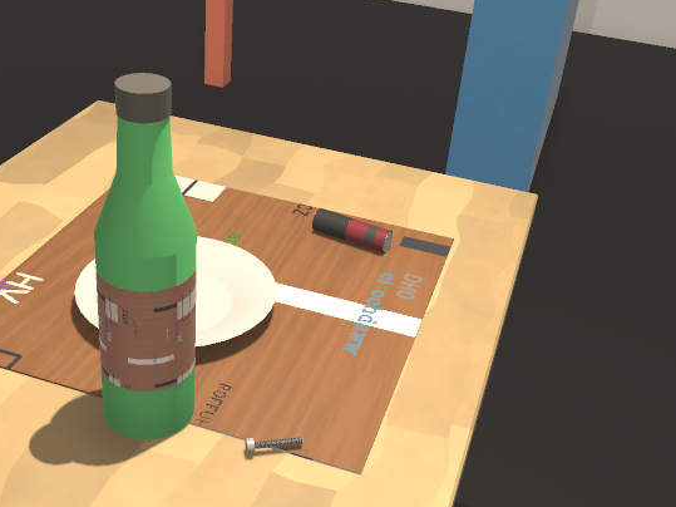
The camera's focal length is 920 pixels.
the bottle near (x=146, y=272) vs the battery near (x=353, y=230) nearer = bottle
the bolt near (x=270, y=443) distance from the bottle near (x=146, y=272) (mm) = 144
farther object (the bolt near (x=270, y=443) | the surface at (x=78, y=301)) = surface at (x=78, y=301)
excess range of the surface at (x=197, y=207) relative to the surface at (x=168, y=350) (mm) = 293
the surface at (x=414, y=399) z distance from camera (mm) = 649
range to the surface at (x=107, y=83) (mm) = 2805
distance from camera to the surface at (x=266, y=447) (mm) = 587
